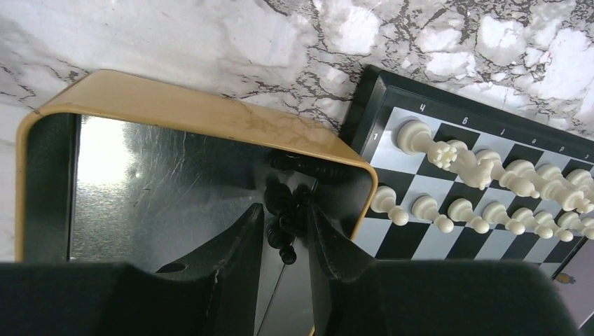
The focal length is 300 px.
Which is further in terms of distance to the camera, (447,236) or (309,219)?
(447,236)

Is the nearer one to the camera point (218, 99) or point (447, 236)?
point (218, 99)

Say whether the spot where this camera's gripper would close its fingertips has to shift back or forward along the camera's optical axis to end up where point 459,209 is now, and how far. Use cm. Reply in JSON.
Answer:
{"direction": "forward", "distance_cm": 4.0}

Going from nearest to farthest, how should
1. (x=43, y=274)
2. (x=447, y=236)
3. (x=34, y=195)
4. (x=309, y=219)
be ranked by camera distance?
(x=43, y=274)
(x=34, y=195)
(x=309, y=219)
(x=447, y=236)

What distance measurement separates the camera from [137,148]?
0.132 meters

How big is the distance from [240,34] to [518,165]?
180mm

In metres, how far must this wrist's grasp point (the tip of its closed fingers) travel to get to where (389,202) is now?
0.057

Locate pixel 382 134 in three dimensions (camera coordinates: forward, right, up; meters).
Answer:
(0.152, 0.041, 0.019)

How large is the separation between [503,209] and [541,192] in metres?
0.031

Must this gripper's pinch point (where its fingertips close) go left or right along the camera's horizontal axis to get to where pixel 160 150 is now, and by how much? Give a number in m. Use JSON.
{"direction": "left", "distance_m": 0.055}

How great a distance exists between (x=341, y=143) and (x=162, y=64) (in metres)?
0.082

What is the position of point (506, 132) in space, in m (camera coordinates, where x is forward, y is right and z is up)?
(0.178, 0.122, 0.023)

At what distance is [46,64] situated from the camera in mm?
112

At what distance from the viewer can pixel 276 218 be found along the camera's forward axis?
156 millimetres

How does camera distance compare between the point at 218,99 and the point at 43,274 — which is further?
the point at 218,99

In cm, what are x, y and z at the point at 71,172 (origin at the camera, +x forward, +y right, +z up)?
(12.8, -9.8, 0.0)

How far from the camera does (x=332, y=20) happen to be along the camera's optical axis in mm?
136

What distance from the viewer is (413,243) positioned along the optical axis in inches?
7.87

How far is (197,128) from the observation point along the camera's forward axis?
0.090 metres

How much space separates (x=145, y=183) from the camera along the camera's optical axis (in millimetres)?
141

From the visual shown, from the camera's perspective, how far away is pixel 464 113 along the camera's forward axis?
162mm

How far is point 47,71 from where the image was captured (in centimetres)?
11.3

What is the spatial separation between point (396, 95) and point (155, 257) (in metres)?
0.148

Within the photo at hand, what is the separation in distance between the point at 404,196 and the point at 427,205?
0.015m

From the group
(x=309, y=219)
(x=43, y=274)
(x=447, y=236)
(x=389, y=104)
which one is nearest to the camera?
(x=43, y=274)

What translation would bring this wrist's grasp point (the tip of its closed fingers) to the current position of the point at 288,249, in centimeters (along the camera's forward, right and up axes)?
(0.5, 0.2, -2.1)

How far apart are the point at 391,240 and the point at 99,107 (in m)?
0.169
